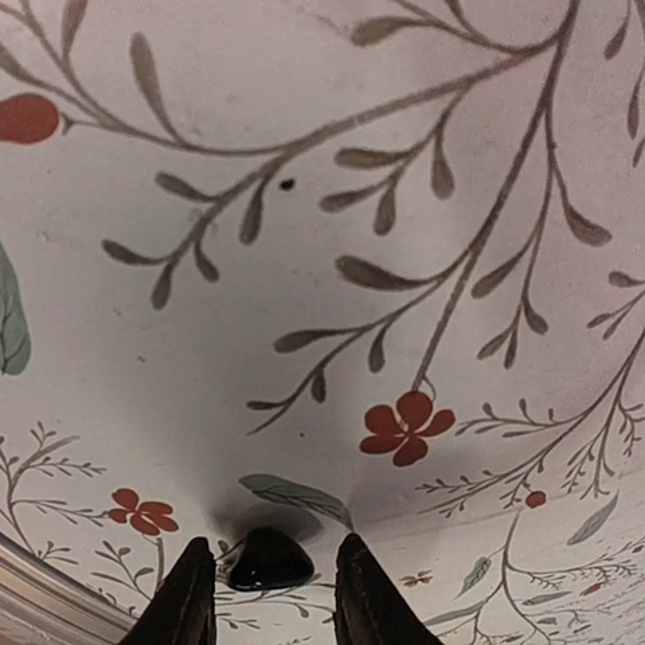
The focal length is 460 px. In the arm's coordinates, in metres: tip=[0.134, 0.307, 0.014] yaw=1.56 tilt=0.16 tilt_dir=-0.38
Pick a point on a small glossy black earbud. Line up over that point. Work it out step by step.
Small glossy black earbud: pixel (266, 558)
Spot straight below the gripper: (274, 541)
Offset right in the image: about -0.002 m
Offset up in the image: about -0.005 m
Image right, in the arm's axes = (cos(yaw), sin(yaw)) = (cos(1.56), sin(1.56)) = (0.011, 1.000)
Image up, in the arm's axes = (-sin(yaw), cos(yaw)) = (-1.000, 0.011)
Move = offset right * image right + offset up * image up = -0.002 * (0.011, 1.000) + (-0.005) * (-1.000, 0.011) = (0.005, -0.002) m
Target = tip + move = (0.134, 0.307) + (0.005, -0.002) = (0.139, 0.305) m
Length of the move = sqrt(0.005^2 + (-0.002)^2) = 0.005 m
Lined up already (within 0.02 m)? 0.005 < 0.02, so yes
